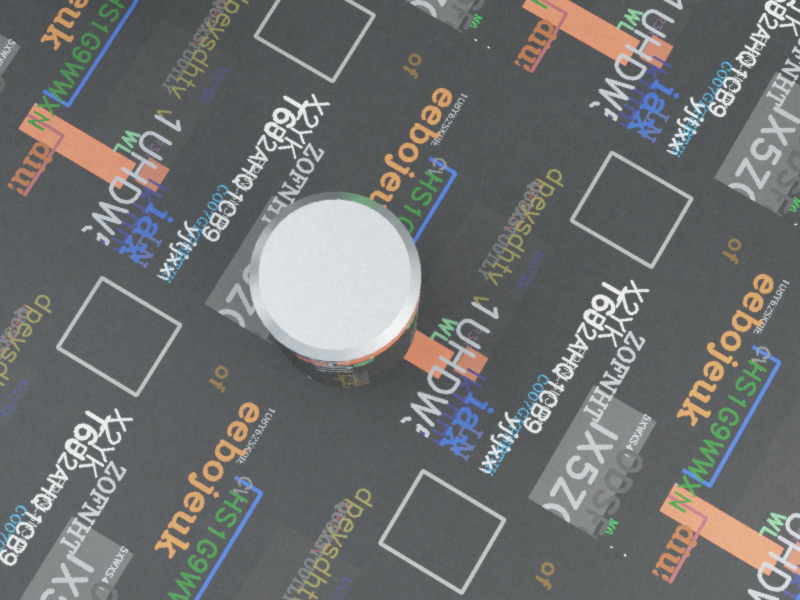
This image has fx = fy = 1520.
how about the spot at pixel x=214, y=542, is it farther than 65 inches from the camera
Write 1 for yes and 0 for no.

0

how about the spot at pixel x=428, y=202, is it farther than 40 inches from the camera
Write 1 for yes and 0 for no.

0

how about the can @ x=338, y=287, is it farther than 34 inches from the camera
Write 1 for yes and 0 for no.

0

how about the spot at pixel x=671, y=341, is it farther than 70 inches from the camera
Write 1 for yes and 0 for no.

0

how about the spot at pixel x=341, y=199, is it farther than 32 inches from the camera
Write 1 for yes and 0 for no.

0

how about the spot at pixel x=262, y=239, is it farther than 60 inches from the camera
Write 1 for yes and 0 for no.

0

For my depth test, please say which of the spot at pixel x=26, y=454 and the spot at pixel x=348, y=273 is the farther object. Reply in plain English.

Checking the spot at pixel x=26, y=454 against the spot at pixel x=348, y=273, the farther from the camera turns out to be the spot at pixel x=26, y=454.

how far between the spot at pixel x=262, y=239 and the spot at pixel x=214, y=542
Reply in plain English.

Straight-line distance, the spot at pixel x=262, y=239 to the spot at pixel x=214, y=542: 7 inches.

